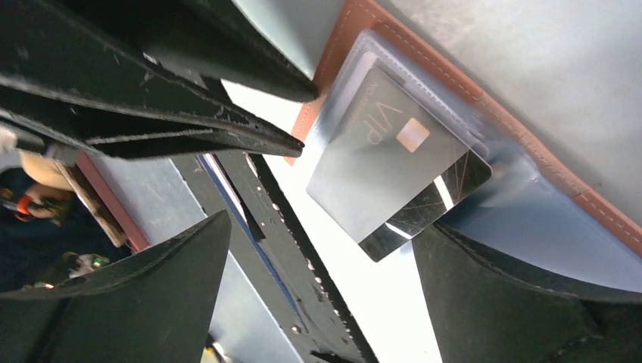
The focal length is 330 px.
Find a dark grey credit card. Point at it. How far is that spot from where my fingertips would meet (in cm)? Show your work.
Where the fingertips would meet: pixel (320, 218), depth ≈ 14.9 cm
Dark grey credit card: pixel (397, 170), depth ≈ 12.8 cm
Forward = object depth - fingertip depth = 12.8 - 14.9 = -2.1 cm
Right of the fingertips ≈ 3.1 cm
Down from the fingertips ≈ -2.1 cm
Straight-line distance = sqrt(forward^2 + right^2 + down^2) = sqrt((-2.1)^2 + 3.1^2 + (-2.1)^2) = 4.3 cm
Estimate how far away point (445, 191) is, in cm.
11.9
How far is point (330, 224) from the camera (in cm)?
20.5
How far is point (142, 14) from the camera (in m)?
0.112
